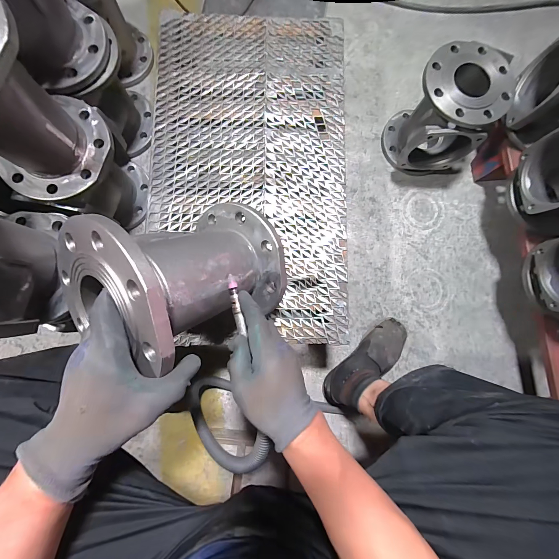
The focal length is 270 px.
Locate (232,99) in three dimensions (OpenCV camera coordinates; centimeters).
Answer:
(-9.8, -37.2, 56.6)

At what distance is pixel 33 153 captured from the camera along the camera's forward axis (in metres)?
0.426

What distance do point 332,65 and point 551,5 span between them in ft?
2.513

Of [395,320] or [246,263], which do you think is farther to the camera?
[395,320]

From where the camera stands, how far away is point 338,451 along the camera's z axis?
29.7cm

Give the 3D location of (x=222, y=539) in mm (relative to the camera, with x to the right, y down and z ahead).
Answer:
(-65, 295, 311)

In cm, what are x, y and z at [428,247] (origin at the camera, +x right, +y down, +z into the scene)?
(42.0, -9.0, 77.4)

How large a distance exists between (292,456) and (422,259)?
0.660m

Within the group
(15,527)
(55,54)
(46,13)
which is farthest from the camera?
(55,54)

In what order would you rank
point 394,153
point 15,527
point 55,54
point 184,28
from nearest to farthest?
point 15,527, point 55,54, point 184,28, point 394,153

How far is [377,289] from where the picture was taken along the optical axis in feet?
2.470

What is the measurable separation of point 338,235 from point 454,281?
0.452 meters

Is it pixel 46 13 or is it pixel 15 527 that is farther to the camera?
pixel 46 13

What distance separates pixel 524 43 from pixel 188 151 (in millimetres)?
1051

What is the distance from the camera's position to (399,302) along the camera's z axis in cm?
75.4

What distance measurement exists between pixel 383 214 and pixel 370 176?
11.4 centimetres

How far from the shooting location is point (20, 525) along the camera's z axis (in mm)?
209

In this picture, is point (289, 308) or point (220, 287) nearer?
point (220, 287)

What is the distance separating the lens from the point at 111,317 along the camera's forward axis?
0.838ft

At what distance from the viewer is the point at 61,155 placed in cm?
45.0

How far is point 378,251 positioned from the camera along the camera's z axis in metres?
0.761

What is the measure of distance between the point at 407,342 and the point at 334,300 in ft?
1.153

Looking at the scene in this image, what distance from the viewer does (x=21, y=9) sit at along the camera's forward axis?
39.1 cm
